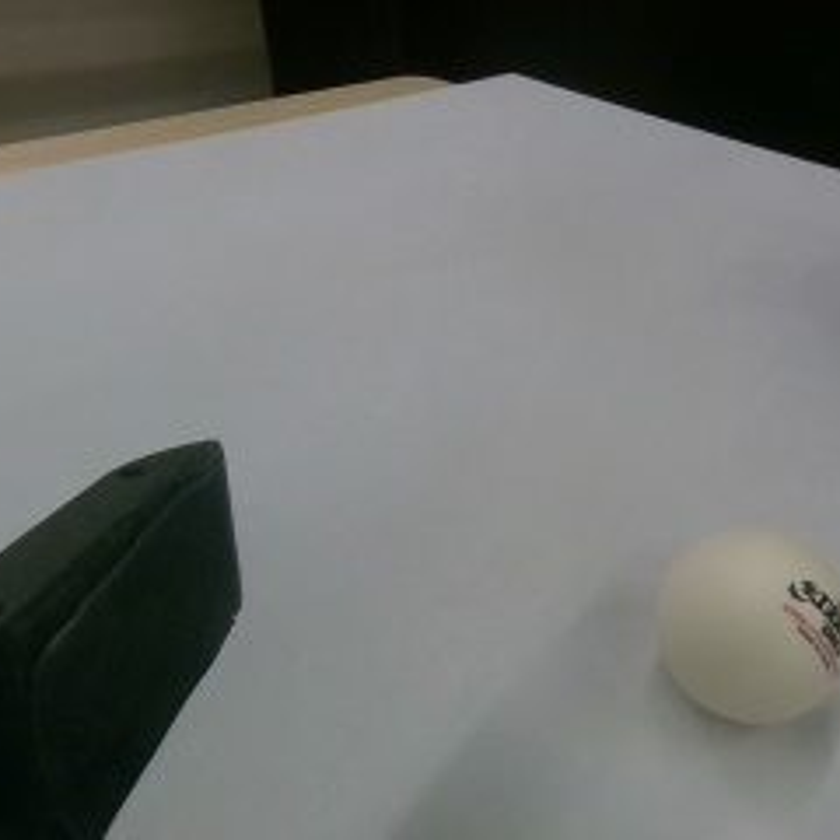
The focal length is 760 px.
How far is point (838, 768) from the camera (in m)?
0.16
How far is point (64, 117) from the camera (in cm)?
138.4
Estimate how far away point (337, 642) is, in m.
0.17
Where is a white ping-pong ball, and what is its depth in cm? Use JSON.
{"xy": [750, 603], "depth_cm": 14.6}
